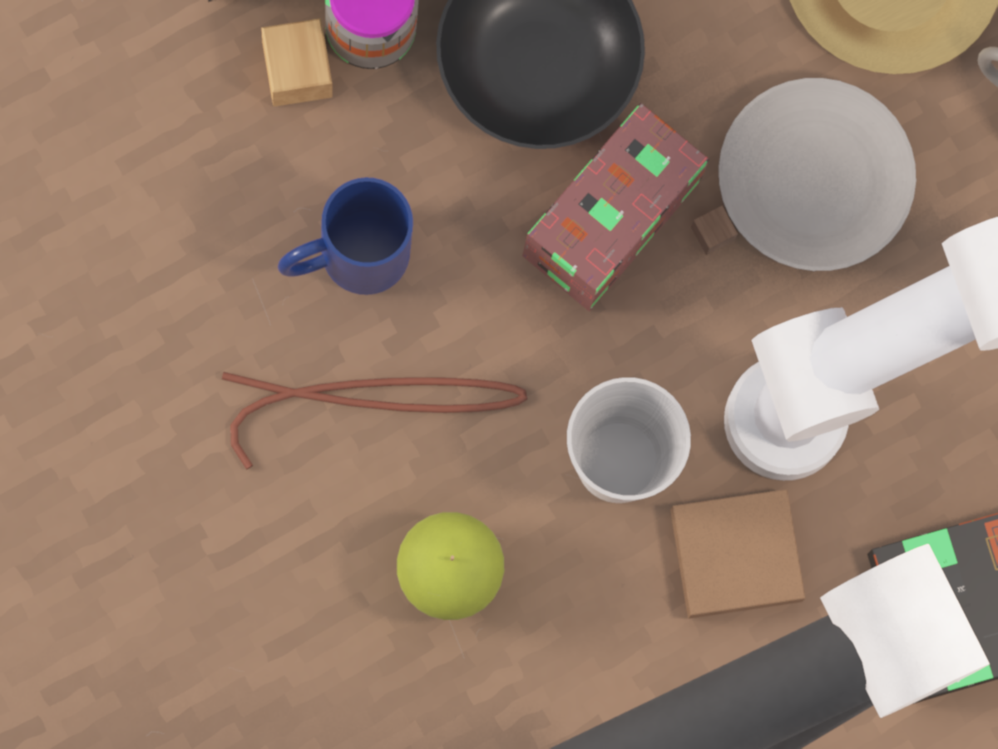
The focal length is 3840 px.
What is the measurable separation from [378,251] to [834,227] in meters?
0.35

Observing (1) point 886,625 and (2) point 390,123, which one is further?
(2) point 390,123

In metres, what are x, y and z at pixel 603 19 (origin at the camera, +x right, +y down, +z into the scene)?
(0.079, -0.270, 2.922)

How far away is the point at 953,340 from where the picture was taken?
2.59m

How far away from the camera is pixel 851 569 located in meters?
2.87

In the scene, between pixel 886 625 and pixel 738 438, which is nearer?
pixel 886 625

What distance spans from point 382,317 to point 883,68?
0.43 metres

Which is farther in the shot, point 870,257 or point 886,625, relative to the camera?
point 870,257

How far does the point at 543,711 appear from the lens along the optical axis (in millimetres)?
2837

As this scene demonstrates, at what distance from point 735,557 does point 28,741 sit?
53.7cm

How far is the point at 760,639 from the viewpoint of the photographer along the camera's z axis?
2.85 metres

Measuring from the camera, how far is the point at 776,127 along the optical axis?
2919mm

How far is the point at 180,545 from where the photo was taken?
2847 millimetres

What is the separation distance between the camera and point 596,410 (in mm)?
2826

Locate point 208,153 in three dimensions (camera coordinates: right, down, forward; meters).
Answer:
(-0.220, -0.167, 2.904)

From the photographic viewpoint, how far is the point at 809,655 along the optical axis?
86.53 inches

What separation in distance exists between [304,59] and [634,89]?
24.8 centimetres
